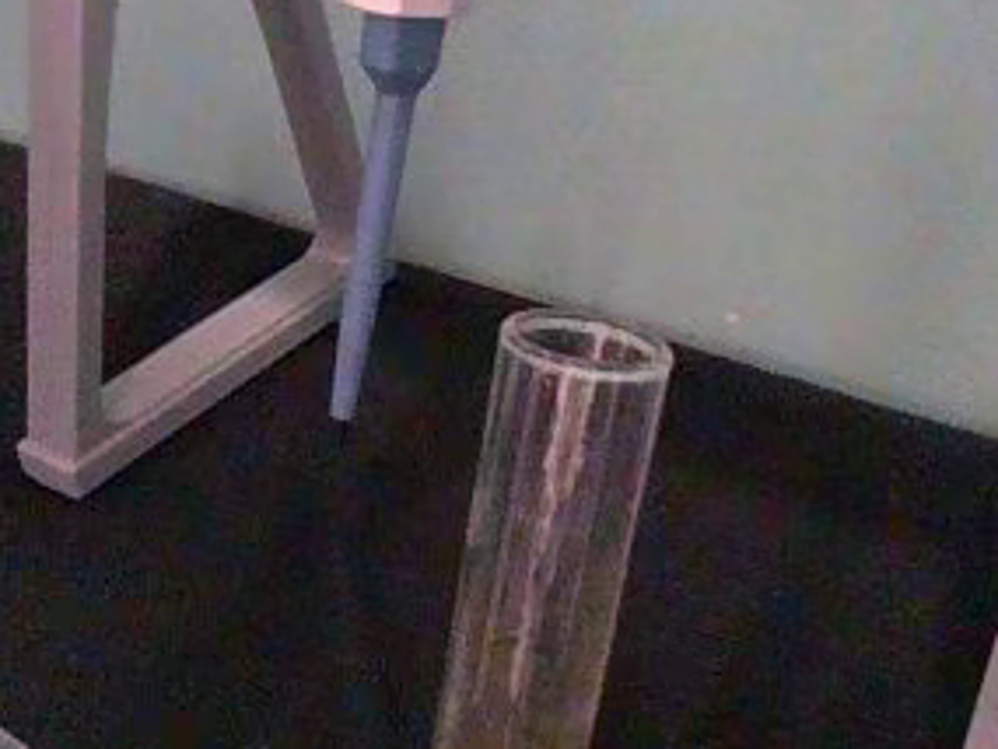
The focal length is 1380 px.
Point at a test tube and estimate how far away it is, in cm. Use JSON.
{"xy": [576, 393], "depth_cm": 13.6}
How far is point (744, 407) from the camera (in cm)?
45.0
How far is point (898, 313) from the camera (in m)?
0.44
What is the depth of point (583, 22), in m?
0.45
